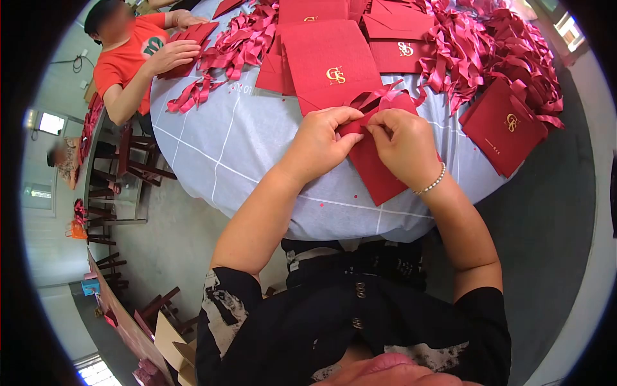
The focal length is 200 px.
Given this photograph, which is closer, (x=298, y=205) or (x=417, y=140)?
(x=417, y=140)

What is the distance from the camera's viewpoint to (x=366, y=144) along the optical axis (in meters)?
0.294

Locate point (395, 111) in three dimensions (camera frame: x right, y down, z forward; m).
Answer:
(0.088, -0.102, 0.221)

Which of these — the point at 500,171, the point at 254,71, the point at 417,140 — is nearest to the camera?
the point at 417,140

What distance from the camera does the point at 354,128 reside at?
10.80 inches

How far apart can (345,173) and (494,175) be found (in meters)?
0.303

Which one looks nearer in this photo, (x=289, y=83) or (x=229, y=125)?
(x=289, y=83)

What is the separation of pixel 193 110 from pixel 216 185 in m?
0.212

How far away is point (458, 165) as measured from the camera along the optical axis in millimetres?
293

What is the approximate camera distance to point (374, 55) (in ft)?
0.967

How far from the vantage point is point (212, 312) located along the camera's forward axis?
0.197 meters

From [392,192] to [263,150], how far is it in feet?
0.745

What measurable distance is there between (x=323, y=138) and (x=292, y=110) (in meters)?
0.146

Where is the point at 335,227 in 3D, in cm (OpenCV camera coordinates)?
(1.5, 5.3, 30.6)

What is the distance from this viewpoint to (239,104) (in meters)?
0.342

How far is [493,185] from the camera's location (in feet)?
0.921

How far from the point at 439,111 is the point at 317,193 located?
0.894 ft

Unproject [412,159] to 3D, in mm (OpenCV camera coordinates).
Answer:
(103, -41, 216)

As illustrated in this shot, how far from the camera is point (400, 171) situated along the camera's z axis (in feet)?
0.759

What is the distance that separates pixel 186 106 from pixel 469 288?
25.76 inches

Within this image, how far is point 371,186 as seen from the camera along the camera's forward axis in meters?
0.302

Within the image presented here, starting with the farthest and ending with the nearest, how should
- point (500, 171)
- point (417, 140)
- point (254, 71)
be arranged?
point (254, 71), point (500, 171), point (417, 140)
